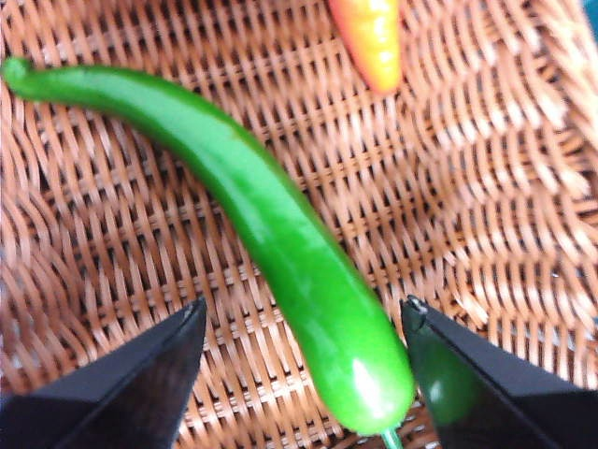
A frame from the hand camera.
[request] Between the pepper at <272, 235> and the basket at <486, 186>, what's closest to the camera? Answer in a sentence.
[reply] The pepper sits closer.
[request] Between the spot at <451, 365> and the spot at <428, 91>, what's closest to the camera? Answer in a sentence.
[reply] The spot at <451, 365> sits closer.
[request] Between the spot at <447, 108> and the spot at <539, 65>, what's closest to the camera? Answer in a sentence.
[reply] The spot at <539, 65> sits closer.
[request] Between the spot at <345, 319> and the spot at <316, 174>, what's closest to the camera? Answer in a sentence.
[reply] The spot at <345, 319> sits closer.
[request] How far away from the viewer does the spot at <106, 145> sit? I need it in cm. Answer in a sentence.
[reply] It's 14.9 cm away.
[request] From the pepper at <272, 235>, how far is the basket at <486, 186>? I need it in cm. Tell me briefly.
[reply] approx 7.7 cm
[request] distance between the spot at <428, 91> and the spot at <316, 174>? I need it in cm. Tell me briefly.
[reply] 5.1 cm or so.
